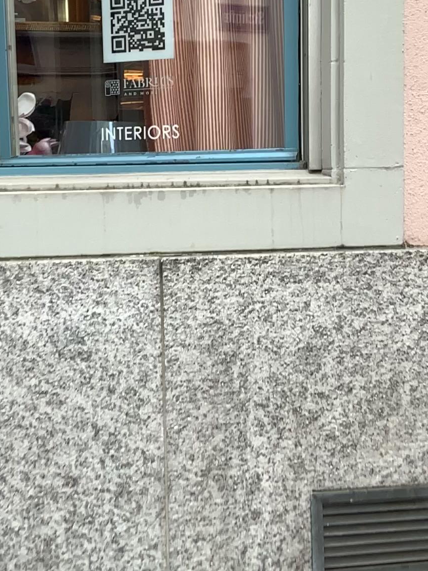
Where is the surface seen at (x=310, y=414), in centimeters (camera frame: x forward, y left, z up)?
(179, -21, -28)

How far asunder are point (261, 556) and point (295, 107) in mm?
1021

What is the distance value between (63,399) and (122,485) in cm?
23

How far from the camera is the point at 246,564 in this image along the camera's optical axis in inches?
71.4

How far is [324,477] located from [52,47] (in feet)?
4.89

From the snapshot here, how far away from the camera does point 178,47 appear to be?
217cm

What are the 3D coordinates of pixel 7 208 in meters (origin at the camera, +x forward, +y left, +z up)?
(1.69, 0.44, 0.16)

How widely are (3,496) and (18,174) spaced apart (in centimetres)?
69

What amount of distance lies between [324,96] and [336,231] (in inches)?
12.0

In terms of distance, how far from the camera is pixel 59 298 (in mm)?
1704

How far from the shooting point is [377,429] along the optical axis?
5.95 ft

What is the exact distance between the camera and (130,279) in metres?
1.72

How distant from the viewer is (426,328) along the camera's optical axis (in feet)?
5.91

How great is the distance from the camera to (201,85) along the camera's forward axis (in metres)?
2.13

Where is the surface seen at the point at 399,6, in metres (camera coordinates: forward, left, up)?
(1.72, -0.41, 0.61)

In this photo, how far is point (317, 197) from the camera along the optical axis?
1.77 m

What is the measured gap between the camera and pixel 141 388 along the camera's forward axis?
1.75m
